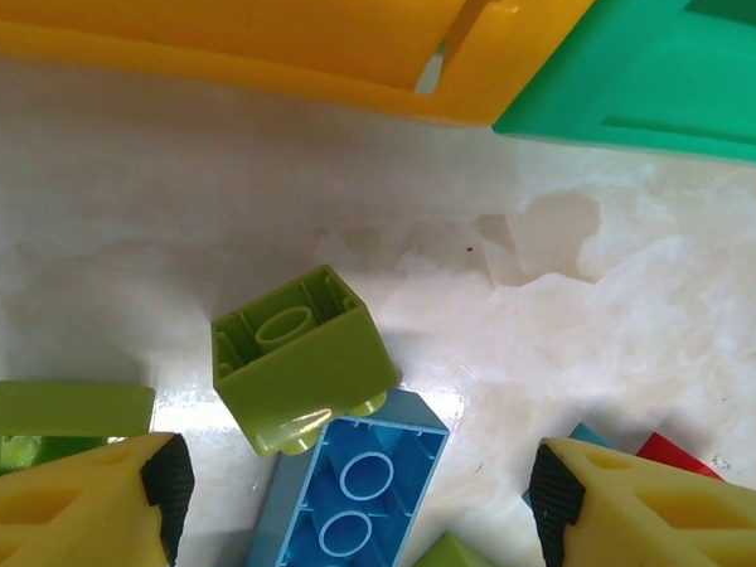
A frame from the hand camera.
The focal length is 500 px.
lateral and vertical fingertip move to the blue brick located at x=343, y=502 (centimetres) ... left 0.4; down 2.7
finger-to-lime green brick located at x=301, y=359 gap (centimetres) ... 2.2
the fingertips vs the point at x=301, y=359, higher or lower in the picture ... lower
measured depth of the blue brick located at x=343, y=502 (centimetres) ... 11.7
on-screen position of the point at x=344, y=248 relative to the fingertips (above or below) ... above
